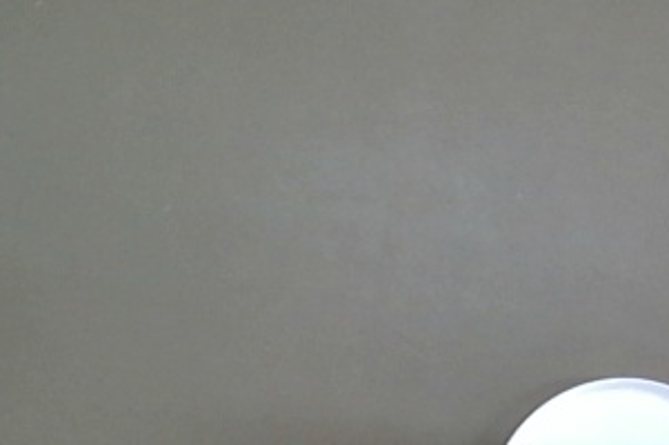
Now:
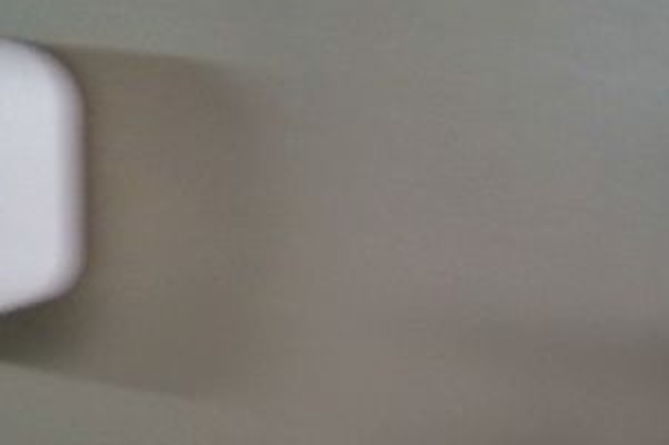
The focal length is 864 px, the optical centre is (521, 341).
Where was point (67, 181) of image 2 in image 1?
out of view
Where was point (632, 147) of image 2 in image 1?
[352, 343]
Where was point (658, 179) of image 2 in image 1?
[377, 373]
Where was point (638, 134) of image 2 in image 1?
[358, 331]
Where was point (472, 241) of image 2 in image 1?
[188, 429]
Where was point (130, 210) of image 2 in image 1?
out of view
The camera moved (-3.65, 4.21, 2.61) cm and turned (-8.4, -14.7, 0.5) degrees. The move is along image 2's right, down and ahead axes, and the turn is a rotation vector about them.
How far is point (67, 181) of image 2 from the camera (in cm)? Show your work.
In image 1: out of view, so can't triangulate
Depth ≈ 65.2 cm
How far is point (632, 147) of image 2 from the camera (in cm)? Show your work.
In image 1: (352, 343)
Lens distortion: small
Without the rotation = (352, 343) rotated by (8.4, 14.7, -0.5) degrees = (575, 216)
Parallax in y = 216 - 147 = 69 px
Pixels from centre = 216 - 341 = -125 px
Depth = (focal length × move down - pixels from centre × move ahead) / parallax = (864 × 4.21 - (-125) × 2.61) / 69 = (3637.44 - (-326.25)) / 69 = 3963.69 / 69 = 57.4 cm
